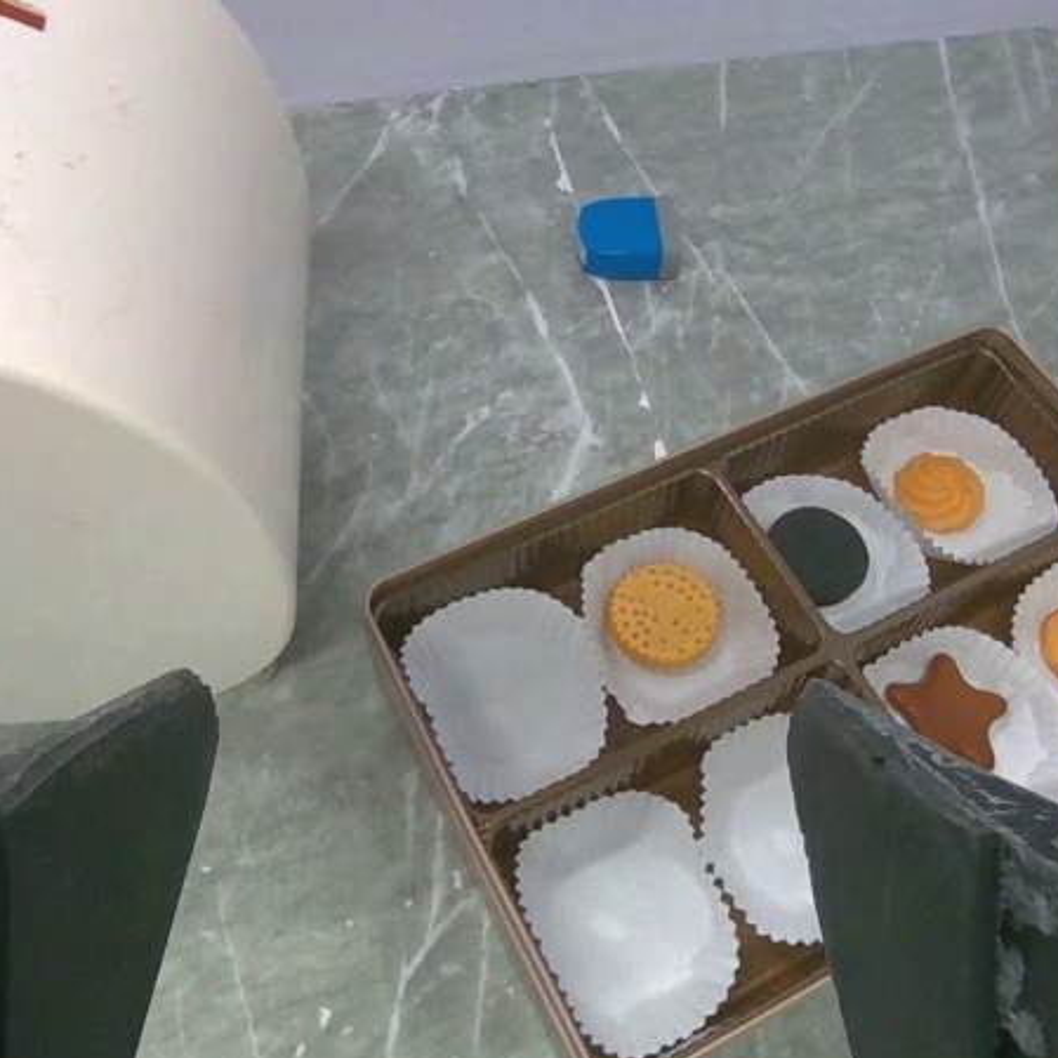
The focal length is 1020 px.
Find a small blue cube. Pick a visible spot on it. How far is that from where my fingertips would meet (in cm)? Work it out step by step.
Where the fingertips would meet: pixel (497, 692), depth ≈ 14.9 cm
Small blue cube: pixel (627, 246), depth ≈ 52.5 cm
Ahead = object depth - fingertip depth = 52.5 - 14.9 = 37.6 cm
Right of the fingertips ≈ 5.2 cm
Down from the fingertips ≈ -18.6 cm
Total distance = √(ahead² + right² + down²) = √(37.6² + 5.2² + (-18.6)²) = 42.3 cm
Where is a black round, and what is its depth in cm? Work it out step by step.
Location: (816, 540)
Edges: (796, 509), (852, 590)
Apparent size = √((852 - 796)² + (590 - 509)²) = 98 px
Actual size ≈ 4.4 cm
Distance from the camera = focal length · actual size / apparent size = 1020 · 4.4 / 98 = 45.8 cm
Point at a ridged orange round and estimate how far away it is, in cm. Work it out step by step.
Location: (941, 488)
Edges: (896, 493), (983, 493)
Apparent size = 983 - 896 = 87 px
Actual size ≈ 4.0 cm
Distance from the camera = focal length · actual size / apparent size = 1020 · 4.0 / 87 = 46.9 cm
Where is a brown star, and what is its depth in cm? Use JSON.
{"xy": [941, 705], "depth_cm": 42.0}
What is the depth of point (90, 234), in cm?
24.3
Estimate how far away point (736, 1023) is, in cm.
32.4
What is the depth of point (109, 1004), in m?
0.114
